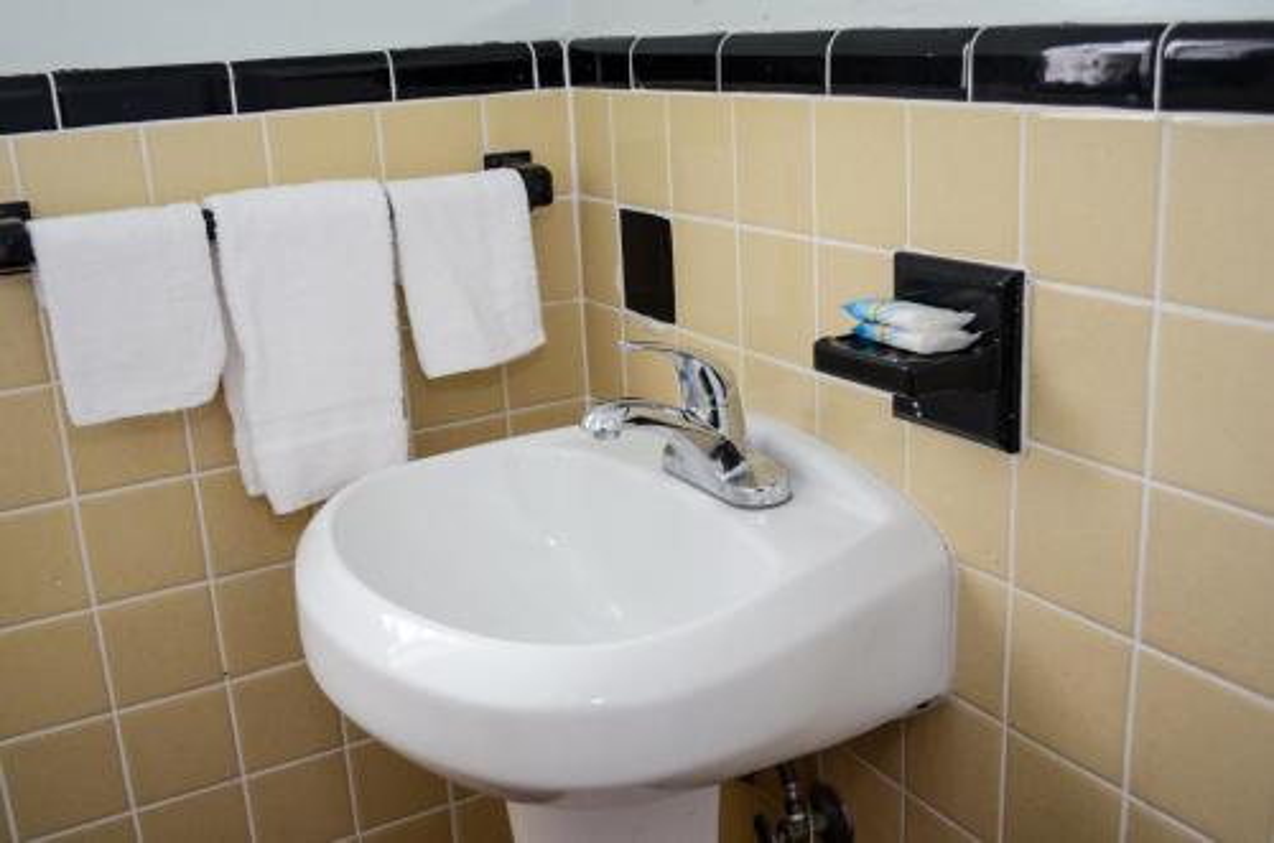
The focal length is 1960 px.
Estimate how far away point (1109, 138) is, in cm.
130.9
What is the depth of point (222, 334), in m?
1.704
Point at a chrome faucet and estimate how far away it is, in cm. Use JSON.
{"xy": [699, 431], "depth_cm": 158.5}
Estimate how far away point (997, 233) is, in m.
1.405
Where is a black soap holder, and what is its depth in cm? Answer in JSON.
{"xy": [951, 375], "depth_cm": 139.1}
